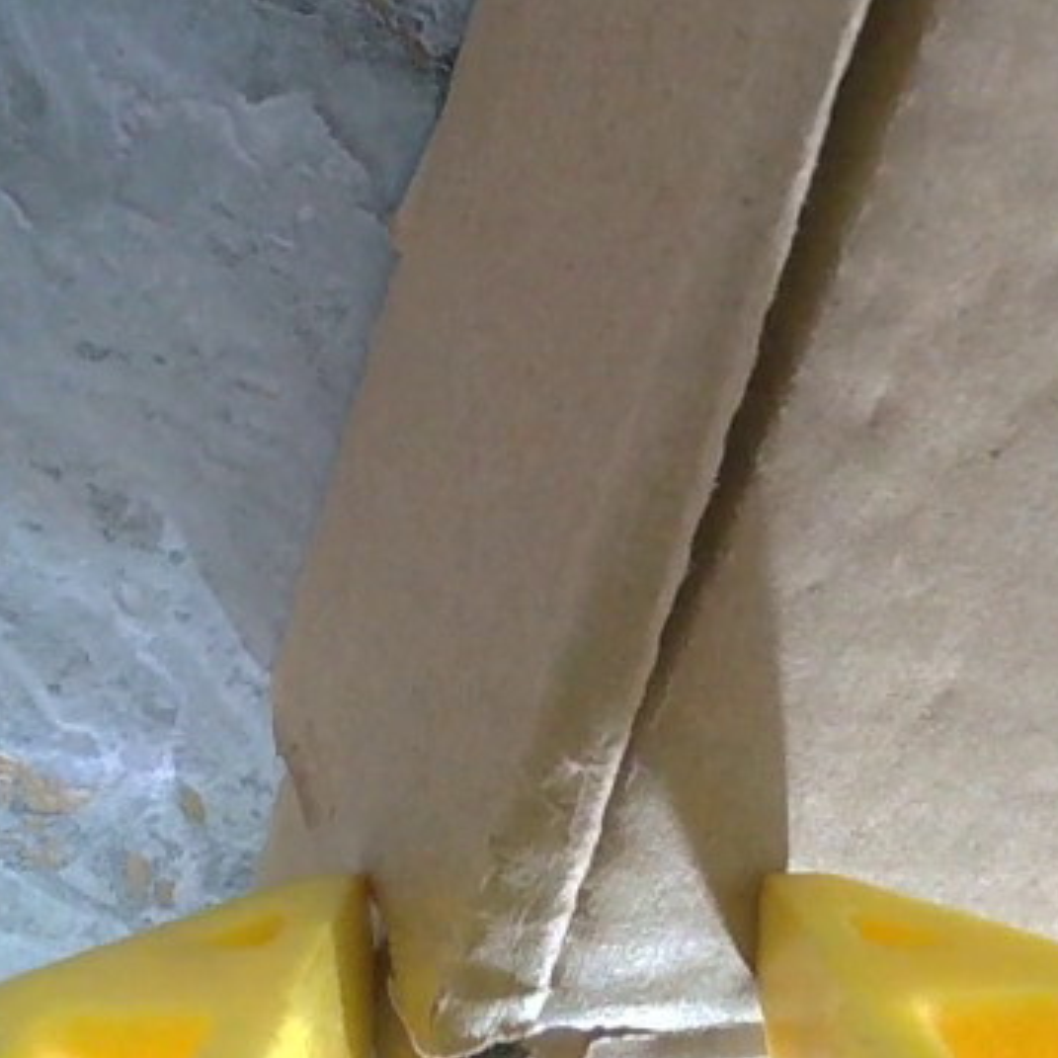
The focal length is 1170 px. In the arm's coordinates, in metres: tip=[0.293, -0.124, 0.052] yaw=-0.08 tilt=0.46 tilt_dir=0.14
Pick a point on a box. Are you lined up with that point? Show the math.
Box: at (777, 309)
Where the gripper would land: (561, 934)
Offset right in the image ~ 0.011 m
Offset up in the image ~ 0.050 m
Image right, in the arm's axes = (cos(yaw), sin(yaw)) = (cos(-0.08), sin(-0.08)) = (0.997, -0.080)
Image up, in the arm's axes = (-sin(yaw), cos(yaw)) = (0.080, 0.997)
Move = offset right * image right + offset up * image up = 0.011 * (0.997, -0.080) + 0.050 * (0.080, 0.997) = (0.015, 0.049) m
Target = tip + move = (0.293, -0.124) + (0.015, 0.049) = (0.308, -0.075) m
Length of the move = sqrt(0.015**2 + 0.049**2) = 0.051 m
Lined up (within 0.02 m)? 0.051 >= 0.02, so no
